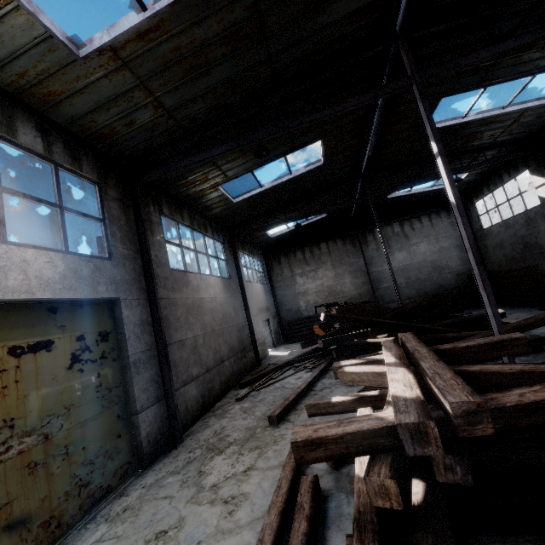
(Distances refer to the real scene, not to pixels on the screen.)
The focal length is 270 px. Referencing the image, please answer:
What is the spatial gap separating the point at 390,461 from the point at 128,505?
5.10m

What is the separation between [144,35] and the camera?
5012mm

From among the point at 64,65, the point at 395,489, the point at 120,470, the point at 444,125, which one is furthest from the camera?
the point at 444,125

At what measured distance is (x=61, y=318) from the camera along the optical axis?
527cm

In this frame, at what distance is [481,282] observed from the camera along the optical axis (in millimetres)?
5840

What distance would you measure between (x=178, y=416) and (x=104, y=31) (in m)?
8.43

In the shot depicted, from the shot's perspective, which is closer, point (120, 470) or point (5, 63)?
point (5, 63)

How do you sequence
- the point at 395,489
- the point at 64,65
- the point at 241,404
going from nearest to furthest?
the point at 395,489, the point at 64,65, the point at 241,404

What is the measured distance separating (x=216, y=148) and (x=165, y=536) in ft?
26.3

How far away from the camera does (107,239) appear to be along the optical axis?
6.72m

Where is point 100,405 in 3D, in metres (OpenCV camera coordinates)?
(-3.53, 2.74, 5.60)

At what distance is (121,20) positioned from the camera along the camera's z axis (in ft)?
15.8

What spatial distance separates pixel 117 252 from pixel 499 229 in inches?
838

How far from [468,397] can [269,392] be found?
332 inches

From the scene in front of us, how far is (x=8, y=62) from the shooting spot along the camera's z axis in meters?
4.72

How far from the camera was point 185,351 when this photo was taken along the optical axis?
28.3 ft

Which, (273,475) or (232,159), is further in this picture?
(232,159)

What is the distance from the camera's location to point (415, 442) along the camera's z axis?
1.90 metres

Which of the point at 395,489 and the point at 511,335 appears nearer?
the point at 395,489

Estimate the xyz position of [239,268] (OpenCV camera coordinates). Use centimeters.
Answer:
(-187, -22, 1551)

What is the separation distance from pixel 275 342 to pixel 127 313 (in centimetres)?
1459

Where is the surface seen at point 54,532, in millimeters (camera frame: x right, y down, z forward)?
(-3431, 4102, 4297)

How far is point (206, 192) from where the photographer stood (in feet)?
36.4
